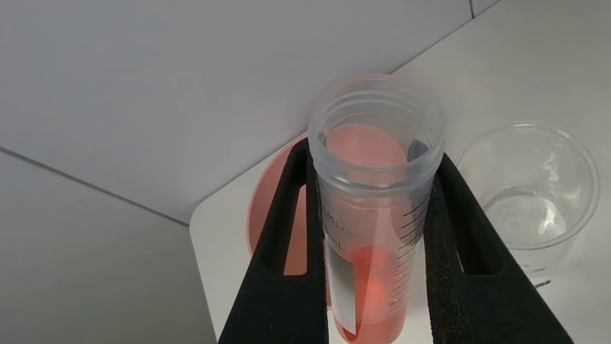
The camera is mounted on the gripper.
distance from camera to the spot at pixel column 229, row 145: 42.5 centimetres
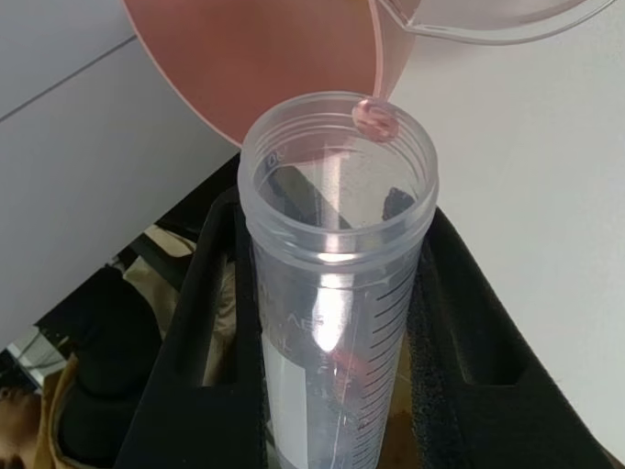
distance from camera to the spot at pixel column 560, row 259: 31.8 centimetres
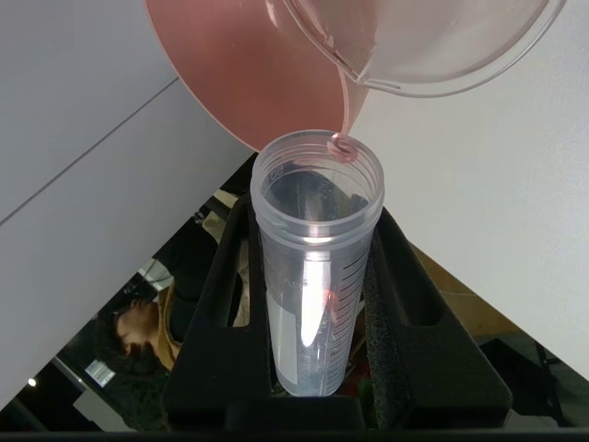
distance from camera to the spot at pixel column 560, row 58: 19.0 centimetres
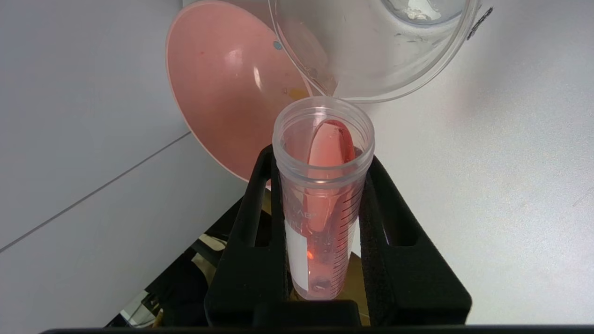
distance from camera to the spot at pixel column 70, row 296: 41.7 centimetres
